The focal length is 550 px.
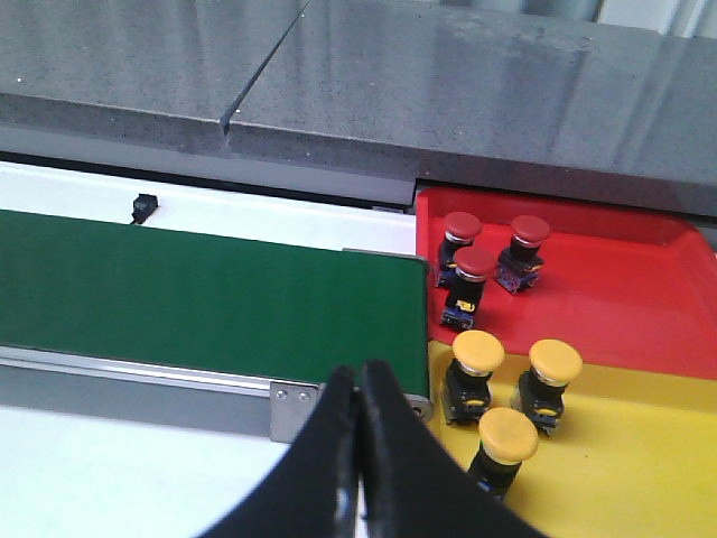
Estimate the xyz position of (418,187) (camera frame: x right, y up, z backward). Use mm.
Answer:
(76, 81, -657)

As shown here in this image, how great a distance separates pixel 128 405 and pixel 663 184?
56.9 cm

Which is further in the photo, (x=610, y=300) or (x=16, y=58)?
(x=16, y=58)

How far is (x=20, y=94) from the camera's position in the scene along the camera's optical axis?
621 mm

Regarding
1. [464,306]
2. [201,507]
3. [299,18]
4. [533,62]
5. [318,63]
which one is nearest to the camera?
[201,507]

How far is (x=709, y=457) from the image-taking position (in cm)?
43.9

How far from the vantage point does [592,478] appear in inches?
16.43

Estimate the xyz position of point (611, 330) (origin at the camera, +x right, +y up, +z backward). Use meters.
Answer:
(0.249, -0.072, -0.540)

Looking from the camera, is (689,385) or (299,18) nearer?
(689,385)

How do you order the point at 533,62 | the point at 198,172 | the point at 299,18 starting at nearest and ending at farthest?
the point at 198,172
the point at 533,62
the point at 299,18

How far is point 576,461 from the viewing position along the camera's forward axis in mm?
428

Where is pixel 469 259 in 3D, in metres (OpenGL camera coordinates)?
(0.102, -0.003, -0.488)

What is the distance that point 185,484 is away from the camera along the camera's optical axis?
391mm

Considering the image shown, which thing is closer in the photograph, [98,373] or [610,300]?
[98,373]

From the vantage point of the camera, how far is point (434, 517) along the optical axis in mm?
63

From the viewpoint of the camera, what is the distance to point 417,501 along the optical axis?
67mm

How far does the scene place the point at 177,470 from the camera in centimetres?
40.0

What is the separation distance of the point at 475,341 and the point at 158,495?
24.9 cm

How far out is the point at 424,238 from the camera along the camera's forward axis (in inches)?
23.08

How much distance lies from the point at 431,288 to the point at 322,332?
0.585 feet

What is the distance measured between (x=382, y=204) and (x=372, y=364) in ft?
1.894

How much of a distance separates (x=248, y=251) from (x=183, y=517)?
21.1 cm

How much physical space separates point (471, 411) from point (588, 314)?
0.663 feet
